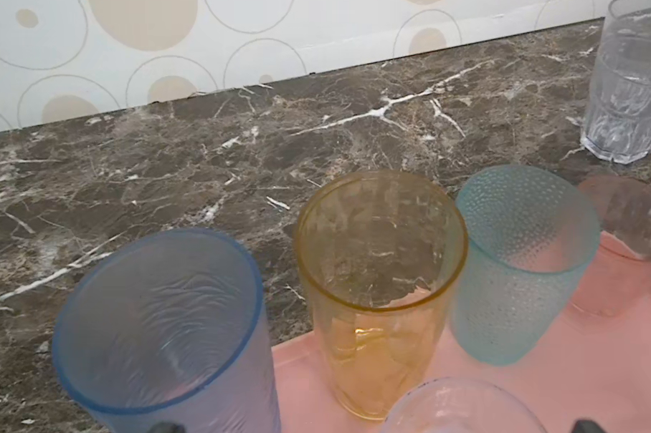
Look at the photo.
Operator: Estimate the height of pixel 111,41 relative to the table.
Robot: About 5.8 centimeters
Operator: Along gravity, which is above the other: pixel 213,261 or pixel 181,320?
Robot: Pixel 213,261
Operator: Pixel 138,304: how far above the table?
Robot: About 12.2 centimeters
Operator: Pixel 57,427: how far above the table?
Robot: About 0.0 centimeters
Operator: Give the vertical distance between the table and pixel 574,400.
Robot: About 0.0 centimeters
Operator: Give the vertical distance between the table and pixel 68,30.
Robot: About 7.6 centimeters
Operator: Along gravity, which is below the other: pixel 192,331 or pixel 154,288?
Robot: Pixel 192,331
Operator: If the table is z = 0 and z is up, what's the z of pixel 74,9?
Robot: About 9.5 centimeters
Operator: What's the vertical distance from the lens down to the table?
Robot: About 32.0 centimeters
